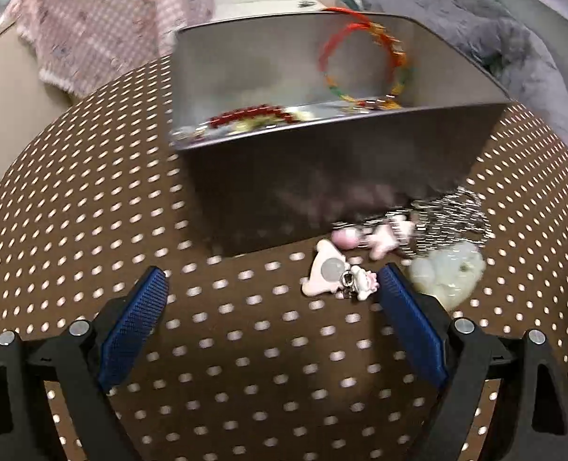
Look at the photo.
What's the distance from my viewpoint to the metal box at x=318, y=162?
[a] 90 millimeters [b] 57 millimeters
[a]
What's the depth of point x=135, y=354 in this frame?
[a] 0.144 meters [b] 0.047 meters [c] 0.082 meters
[c]
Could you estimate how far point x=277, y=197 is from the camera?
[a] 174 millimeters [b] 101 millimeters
[b]
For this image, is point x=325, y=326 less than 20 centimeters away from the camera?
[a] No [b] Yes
[b]
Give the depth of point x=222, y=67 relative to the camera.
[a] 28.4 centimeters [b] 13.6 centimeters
[b]
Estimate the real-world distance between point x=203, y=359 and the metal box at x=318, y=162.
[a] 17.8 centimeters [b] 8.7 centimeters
[b]
